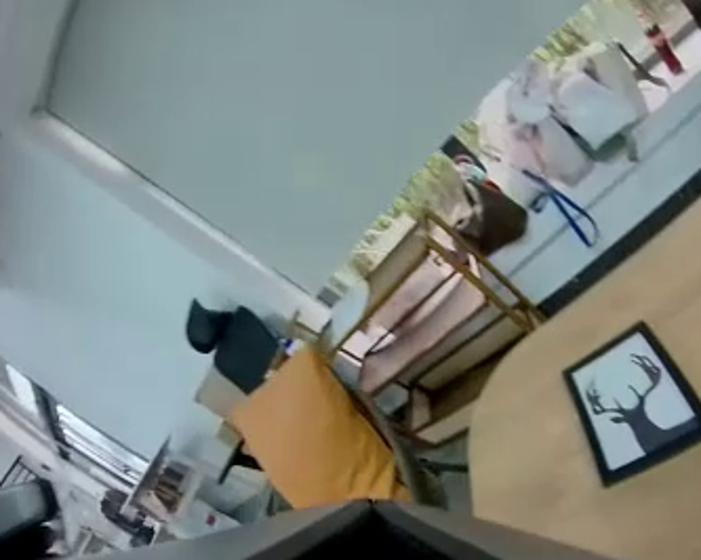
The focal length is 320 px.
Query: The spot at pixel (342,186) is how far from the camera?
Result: 1.31 metres
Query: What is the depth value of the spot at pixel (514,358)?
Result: 0.57 metres
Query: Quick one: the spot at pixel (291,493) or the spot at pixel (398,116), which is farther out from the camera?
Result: The spot at pixel (398,116)
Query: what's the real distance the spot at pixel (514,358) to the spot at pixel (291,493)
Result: 0.63 metres
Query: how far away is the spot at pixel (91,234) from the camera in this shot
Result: 1.37 metres
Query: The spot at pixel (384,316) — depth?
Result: 1.31 metres
